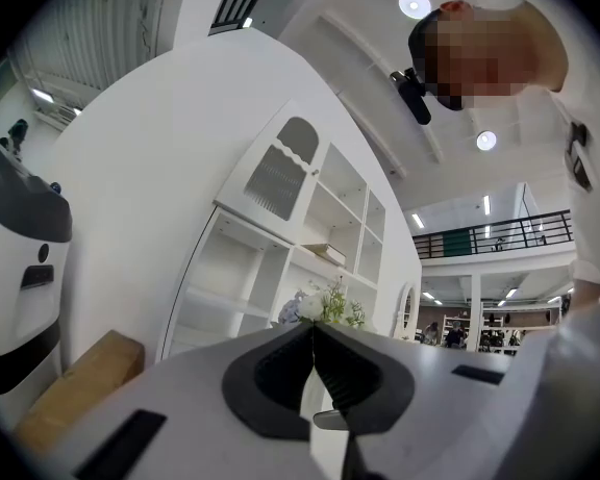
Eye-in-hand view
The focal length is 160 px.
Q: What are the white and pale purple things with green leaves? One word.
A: Flowers
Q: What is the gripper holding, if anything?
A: Nothing clearly visible
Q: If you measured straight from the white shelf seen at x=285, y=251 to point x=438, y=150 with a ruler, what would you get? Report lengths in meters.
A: 6.078
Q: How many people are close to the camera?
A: One person
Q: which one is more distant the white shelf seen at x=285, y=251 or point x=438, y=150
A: point x=438, y=150
